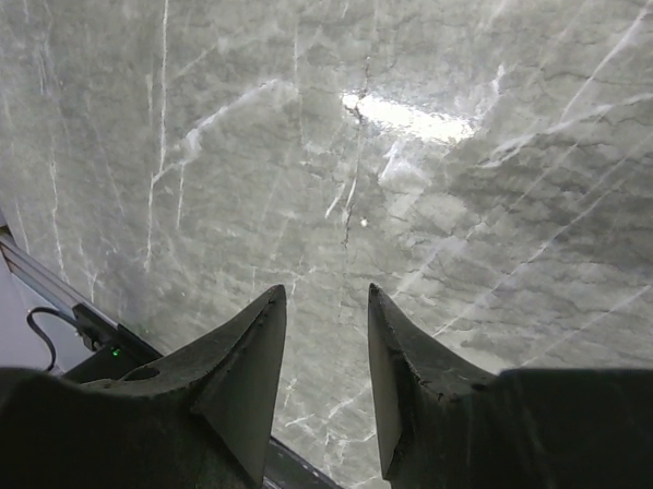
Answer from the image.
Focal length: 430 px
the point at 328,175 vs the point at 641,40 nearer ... point at 641,40
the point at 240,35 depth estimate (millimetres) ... 203
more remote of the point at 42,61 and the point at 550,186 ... point at 42,61
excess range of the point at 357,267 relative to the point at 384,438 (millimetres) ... 131
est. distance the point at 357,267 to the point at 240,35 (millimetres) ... 127
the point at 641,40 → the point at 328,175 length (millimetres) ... 131
